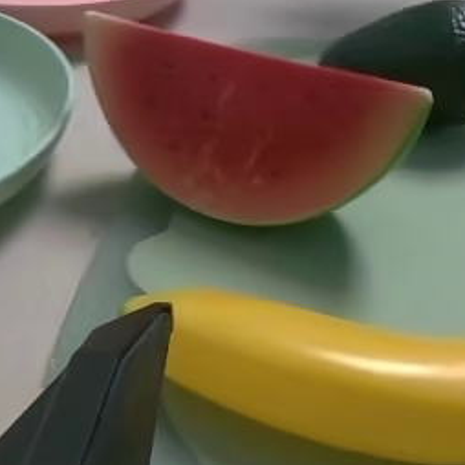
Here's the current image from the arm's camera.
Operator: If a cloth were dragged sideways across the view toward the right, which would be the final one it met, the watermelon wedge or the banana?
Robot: the banana
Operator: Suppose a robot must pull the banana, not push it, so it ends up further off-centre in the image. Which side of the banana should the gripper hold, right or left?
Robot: right
